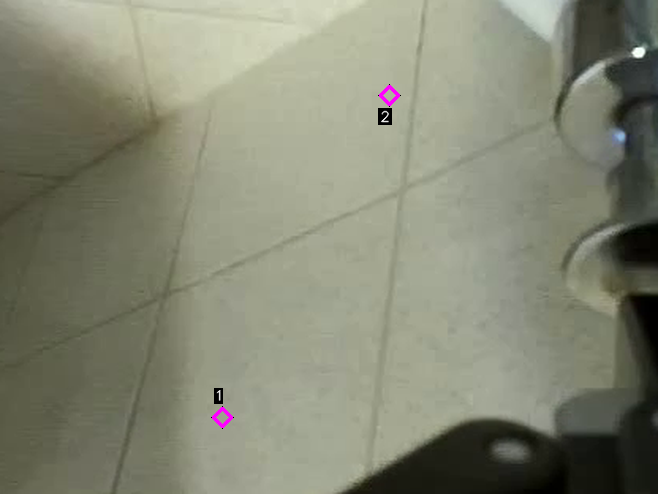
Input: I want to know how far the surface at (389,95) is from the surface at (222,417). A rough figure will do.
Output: 4 inches
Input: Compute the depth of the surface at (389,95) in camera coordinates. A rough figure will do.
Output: 14 inches
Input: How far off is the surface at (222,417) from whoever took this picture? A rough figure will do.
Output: 14 inches
